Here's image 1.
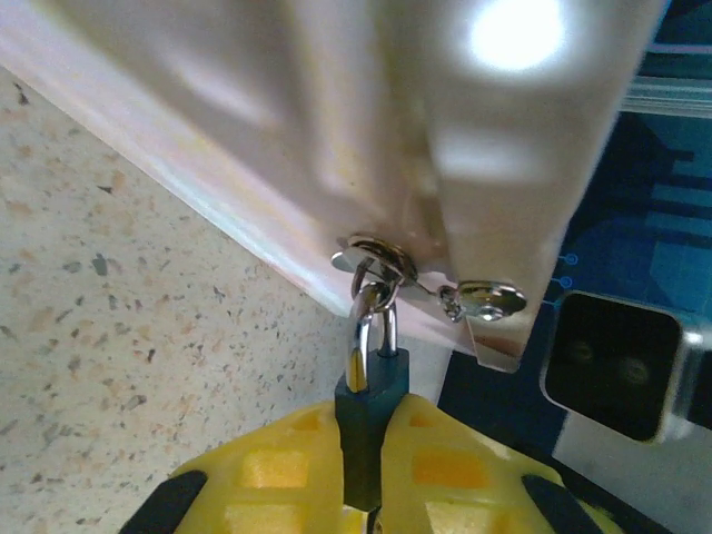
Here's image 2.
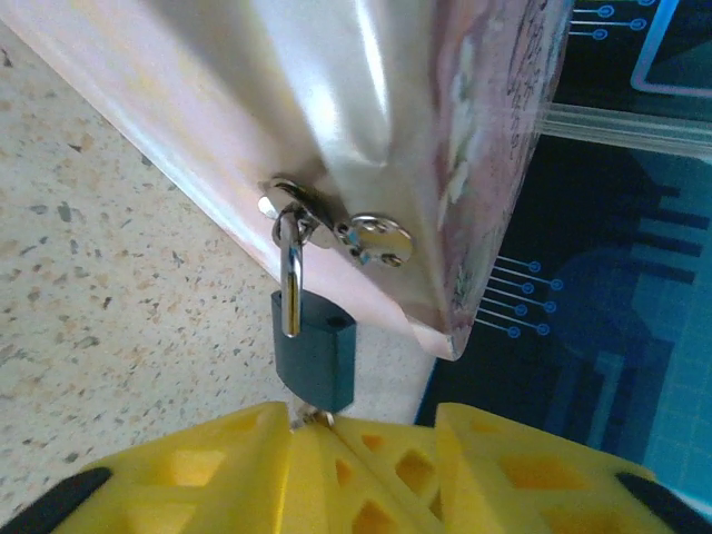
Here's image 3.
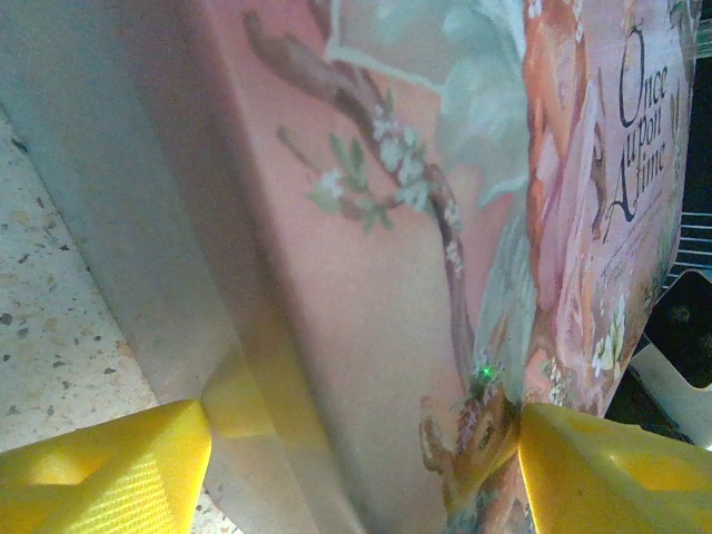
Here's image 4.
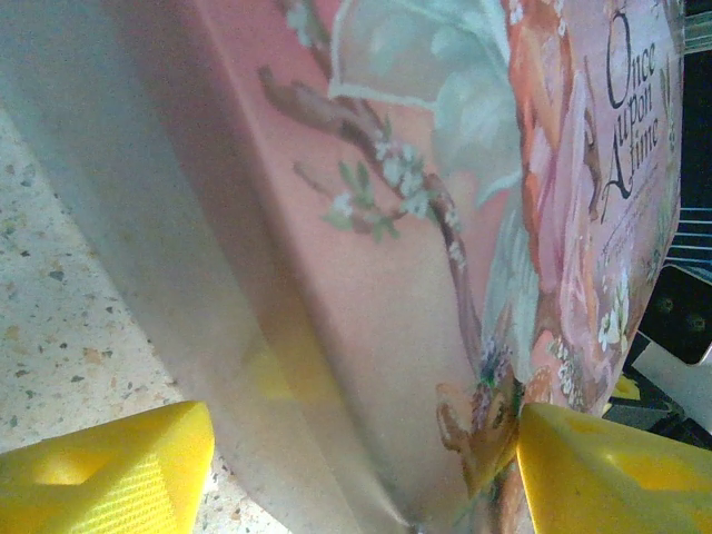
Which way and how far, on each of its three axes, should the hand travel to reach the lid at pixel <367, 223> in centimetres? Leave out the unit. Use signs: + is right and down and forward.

[0.1, -5.3, -1.6]

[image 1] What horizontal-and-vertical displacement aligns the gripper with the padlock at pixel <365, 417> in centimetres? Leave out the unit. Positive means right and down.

[0.1, -1.3]

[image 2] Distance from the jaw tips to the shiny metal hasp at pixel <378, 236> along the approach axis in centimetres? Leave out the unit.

1.9

